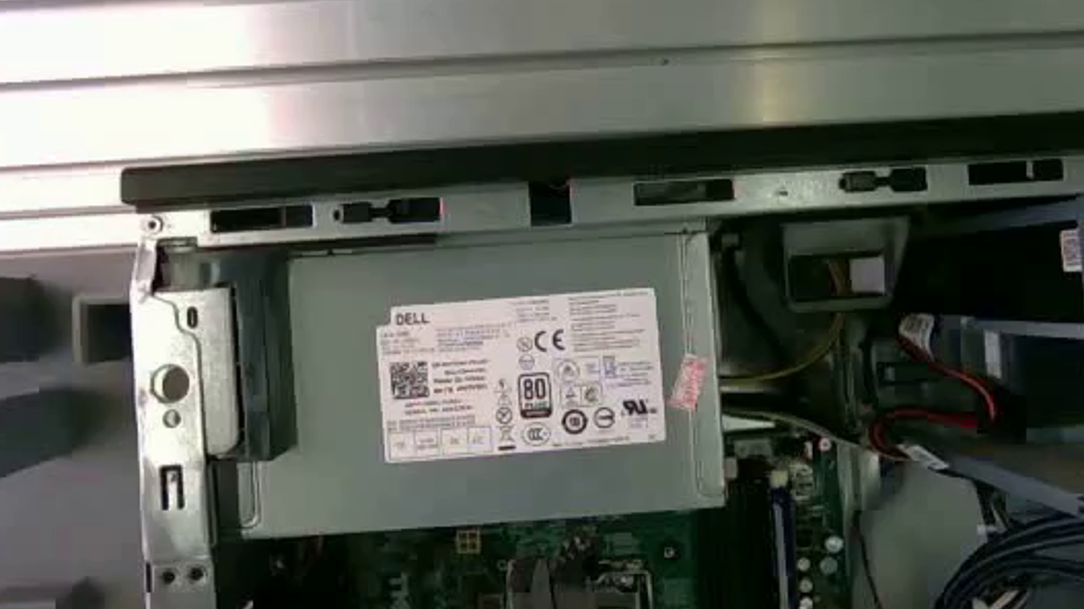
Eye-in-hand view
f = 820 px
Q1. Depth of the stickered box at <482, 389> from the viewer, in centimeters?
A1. 22.2 cm.

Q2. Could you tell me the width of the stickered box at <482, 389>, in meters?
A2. 0.078 m.

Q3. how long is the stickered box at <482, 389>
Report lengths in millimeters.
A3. 115 mm.

